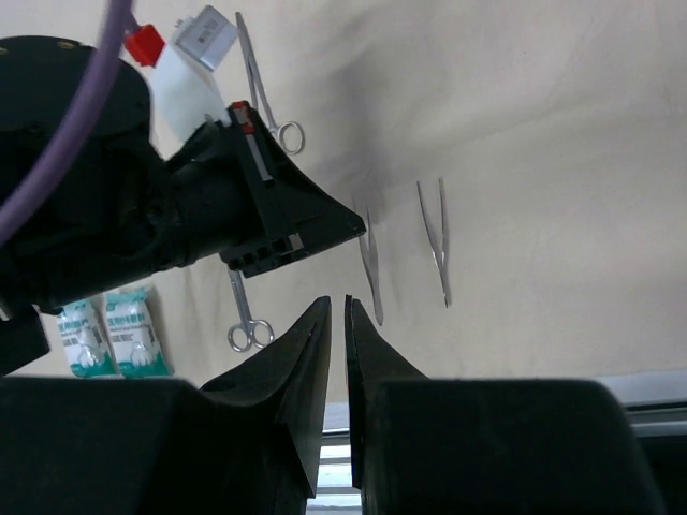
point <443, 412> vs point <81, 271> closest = point <443, 412>
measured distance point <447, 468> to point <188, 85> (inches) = 10
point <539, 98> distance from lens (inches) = 12
